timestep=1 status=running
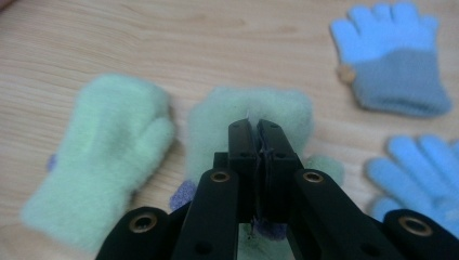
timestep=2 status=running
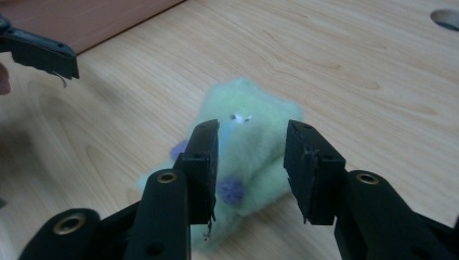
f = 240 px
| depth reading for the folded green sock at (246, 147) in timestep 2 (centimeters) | 12.3 |
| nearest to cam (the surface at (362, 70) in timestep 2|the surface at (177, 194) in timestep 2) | surface at (177, 194) in timestep 2 |
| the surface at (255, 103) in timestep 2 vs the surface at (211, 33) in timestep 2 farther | surface at (211, 33) in timestep 2 |
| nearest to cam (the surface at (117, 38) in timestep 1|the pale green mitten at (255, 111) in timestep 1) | pale green mitten at (255, 111) in timestep 1 |
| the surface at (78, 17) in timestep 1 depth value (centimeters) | 25.0 |
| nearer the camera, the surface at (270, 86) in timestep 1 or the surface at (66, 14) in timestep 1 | surface at (270, 86) in timestep 1 |
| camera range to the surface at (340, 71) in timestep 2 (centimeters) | 24.1 |
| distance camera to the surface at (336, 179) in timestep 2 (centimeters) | 7.3 |
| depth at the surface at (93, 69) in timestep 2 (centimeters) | 25.2 |
